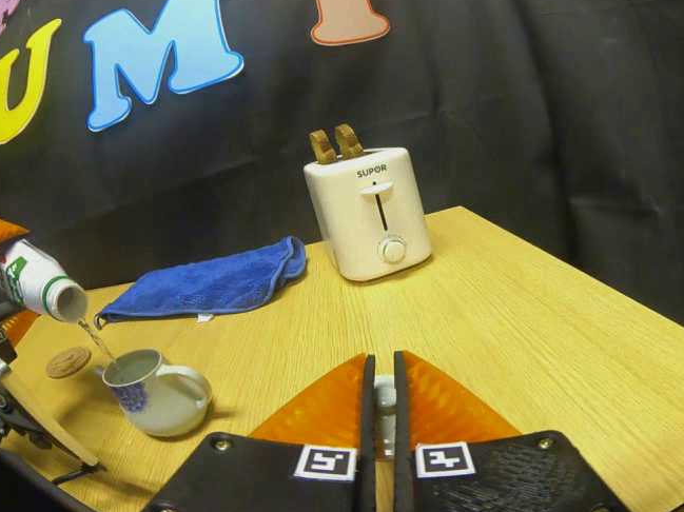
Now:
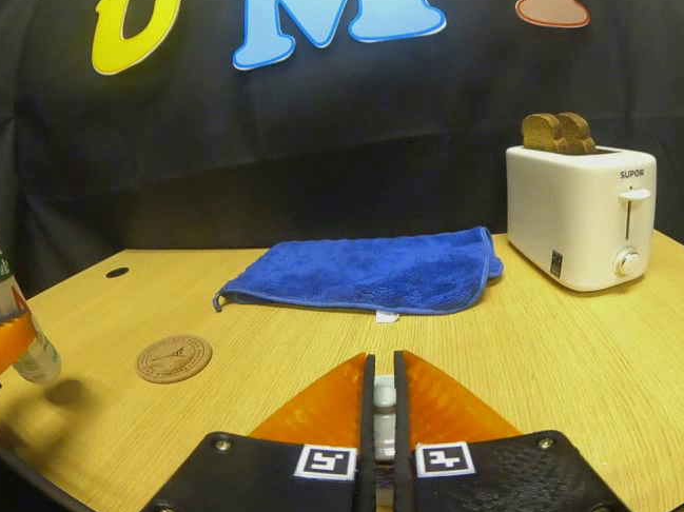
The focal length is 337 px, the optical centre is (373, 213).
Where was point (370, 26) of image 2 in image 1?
[184, 79]
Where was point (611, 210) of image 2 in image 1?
[358, 206]
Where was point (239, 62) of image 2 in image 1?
[92, 125]
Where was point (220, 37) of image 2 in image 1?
[79, 101]
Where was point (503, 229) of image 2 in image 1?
[319, 236]
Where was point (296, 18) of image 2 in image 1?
[130, 79]
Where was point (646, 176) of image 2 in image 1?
[391, 170]
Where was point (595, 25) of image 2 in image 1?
[398, 31]
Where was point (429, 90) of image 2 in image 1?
[237, 125]
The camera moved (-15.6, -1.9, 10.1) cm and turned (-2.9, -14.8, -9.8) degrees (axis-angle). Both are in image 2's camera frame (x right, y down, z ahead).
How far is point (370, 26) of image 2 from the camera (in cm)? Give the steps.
In image 1: (184, 79)
Lens distortion: too large to triangulate
Depth by eye ≈ 48.7 cm
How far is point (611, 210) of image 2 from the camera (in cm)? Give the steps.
In image 1: (358, 206)
Lens distortion: too large to triangulate
Depth by eye ≈ 28.4 cm
